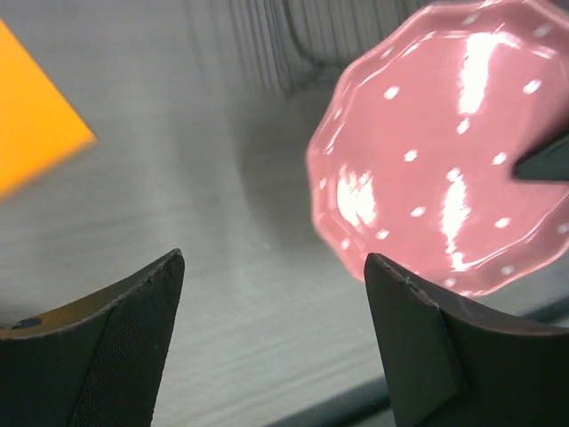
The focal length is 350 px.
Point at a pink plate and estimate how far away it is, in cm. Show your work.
Location: (431, 119)
Edge pixels: (308, 148), (533, 148)
Size in pixels = 533 − 308 = 225 px
Physical size ≈ 15.2 cm
Distance from the camera = focal length × physical size ÷ size in pixels = 350 × 15.2 ÷ 225 = 23.6 cm
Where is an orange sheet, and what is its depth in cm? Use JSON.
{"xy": [42, 131], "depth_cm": 28.4}
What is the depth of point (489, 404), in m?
0.066
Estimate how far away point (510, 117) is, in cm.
22.9
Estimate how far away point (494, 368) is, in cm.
6.2
